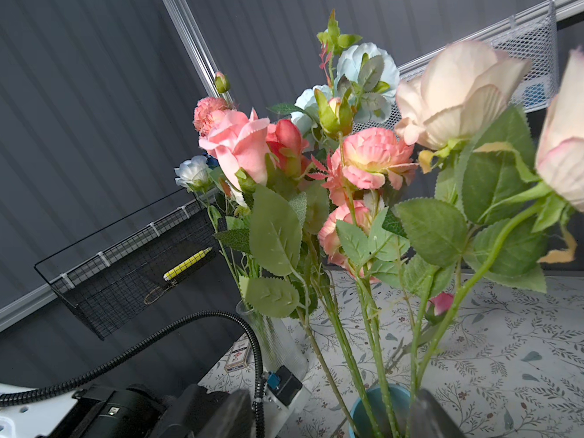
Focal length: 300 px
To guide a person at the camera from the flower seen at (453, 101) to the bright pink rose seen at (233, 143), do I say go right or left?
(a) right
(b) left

b

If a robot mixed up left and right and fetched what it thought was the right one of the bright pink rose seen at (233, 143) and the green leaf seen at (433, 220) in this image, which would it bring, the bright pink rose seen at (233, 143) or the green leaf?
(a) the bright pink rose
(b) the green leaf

a

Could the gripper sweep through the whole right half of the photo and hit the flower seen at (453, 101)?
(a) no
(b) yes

b

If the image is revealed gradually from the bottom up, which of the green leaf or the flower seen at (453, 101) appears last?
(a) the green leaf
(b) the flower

b

